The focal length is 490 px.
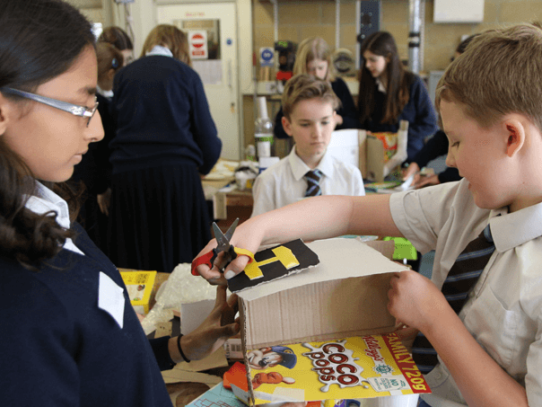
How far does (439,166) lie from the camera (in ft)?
9.19

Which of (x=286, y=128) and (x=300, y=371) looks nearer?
(x=300, y=371)

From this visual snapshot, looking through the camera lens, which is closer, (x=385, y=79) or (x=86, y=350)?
(x=86, y=350)

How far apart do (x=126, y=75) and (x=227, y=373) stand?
1815 mm

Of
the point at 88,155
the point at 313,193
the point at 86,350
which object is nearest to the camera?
the point at 86,350

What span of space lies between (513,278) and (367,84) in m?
2.85

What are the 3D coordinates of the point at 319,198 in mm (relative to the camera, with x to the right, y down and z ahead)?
(116, -13, 1164)

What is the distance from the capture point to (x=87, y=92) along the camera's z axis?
0.70m

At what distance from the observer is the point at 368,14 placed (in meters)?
5.06

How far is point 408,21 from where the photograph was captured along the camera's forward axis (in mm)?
4750

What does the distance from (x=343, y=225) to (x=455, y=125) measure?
1.31 feet

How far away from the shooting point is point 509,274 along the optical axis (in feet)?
2.56

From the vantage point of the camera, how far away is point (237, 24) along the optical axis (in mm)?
5281

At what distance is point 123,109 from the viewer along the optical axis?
245cm

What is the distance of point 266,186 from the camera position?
2190 millimetres

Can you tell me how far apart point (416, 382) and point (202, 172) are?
2157 millimetres

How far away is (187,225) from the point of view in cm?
269

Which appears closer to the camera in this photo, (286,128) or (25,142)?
(25,142)

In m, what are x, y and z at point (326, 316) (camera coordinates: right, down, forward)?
(0.10, 0.20, 0.85)

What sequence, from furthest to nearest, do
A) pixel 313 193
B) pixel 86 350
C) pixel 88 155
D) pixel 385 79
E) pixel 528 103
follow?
pixel 385 79 > pixel 88 155 > pixel 313 193 > pixel 528 103 > pixel 86 350

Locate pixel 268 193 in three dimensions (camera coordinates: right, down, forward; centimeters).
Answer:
(-1, -4, 219)

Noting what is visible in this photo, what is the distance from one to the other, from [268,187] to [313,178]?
0.67 feet

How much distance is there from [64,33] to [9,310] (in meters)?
0.37
